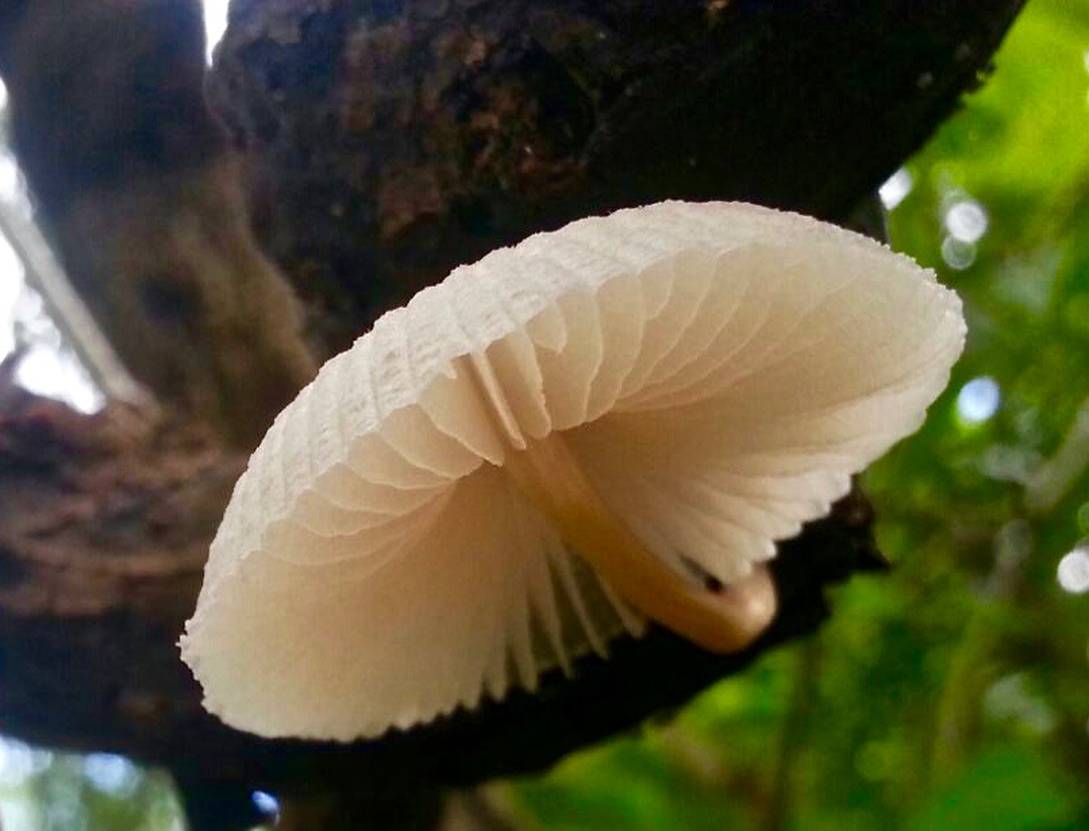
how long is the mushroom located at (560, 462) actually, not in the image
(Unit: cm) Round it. 5
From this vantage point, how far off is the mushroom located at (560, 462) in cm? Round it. 10
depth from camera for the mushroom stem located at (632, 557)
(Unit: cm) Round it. 10
